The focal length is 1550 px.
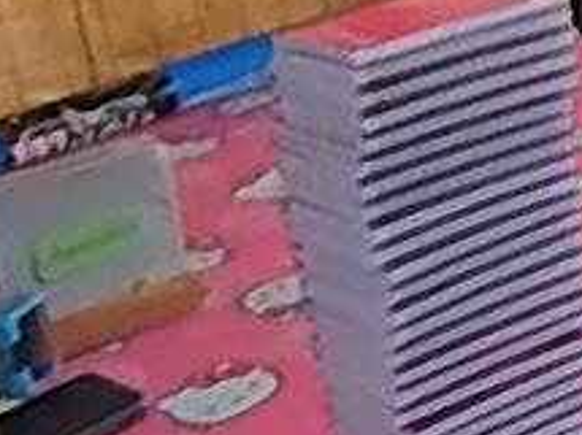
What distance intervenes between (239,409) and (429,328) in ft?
0.922

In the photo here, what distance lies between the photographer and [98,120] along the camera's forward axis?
1.619 meters

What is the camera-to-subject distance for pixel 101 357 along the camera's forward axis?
1129 millimetres

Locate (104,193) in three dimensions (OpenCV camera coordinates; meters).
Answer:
(-0.136, -0.018, 1.184)

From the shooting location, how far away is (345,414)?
2.717ft

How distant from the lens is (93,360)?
1.130 metres

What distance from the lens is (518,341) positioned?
826mm

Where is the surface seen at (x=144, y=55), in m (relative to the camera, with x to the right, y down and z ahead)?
(-0.167, -0.190, 1.863)

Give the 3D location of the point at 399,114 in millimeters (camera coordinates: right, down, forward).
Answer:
(52, -49, 743)

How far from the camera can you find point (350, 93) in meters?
0.733

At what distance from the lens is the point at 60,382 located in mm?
1117

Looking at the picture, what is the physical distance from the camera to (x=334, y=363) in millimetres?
827

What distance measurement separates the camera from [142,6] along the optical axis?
1814 millimetres

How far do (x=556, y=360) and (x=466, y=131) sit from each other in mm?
155

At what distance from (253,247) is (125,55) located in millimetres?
637
